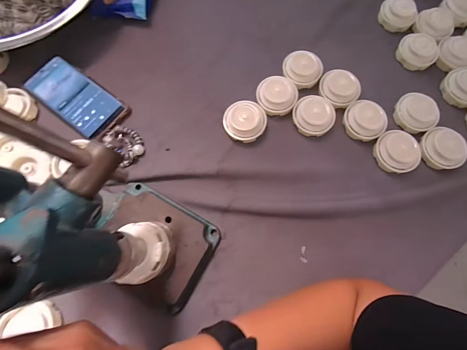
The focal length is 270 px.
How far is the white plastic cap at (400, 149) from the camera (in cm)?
38.5
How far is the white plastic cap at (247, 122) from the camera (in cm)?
40.2
